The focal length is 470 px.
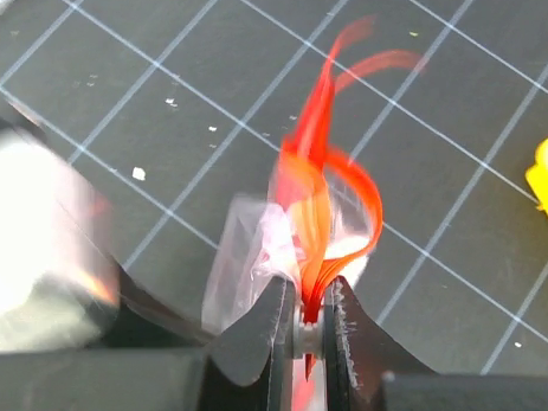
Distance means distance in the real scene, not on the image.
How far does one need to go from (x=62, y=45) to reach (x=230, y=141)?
0.625 feet

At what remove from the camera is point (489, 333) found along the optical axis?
40.2 cm

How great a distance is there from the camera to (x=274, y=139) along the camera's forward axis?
0.449 metres

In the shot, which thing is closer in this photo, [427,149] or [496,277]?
[496,277]

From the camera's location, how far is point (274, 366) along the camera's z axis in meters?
0.080

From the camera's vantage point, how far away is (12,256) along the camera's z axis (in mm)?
97

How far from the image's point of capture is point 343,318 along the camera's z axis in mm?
98

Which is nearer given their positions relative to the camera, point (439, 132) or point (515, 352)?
point (515, 352)

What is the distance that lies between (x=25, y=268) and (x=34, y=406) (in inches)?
2.94

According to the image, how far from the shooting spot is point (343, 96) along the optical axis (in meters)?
0.458

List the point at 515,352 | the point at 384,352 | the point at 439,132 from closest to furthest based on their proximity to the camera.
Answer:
the point at 384,352 → the point at 515,352 → the point at 439,132

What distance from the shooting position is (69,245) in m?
0.107

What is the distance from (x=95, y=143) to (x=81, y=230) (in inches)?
14.33

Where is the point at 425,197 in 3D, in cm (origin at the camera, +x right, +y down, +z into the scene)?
(14.5, -0.8, 43.2)

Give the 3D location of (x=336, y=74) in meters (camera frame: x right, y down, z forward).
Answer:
(0.063, -0.130, 0.463)

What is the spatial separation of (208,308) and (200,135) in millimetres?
162

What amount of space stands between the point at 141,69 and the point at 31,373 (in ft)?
1.540

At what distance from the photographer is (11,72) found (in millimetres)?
470

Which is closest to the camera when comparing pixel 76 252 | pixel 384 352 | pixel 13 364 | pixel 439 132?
pixel 13 364

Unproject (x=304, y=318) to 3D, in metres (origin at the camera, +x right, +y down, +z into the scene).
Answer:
(0.008, 0.028, 0.116)

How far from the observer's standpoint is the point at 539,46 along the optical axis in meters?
0.464

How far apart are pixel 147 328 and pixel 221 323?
0.216m

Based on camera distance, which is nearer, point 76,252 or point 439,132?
point 76,252
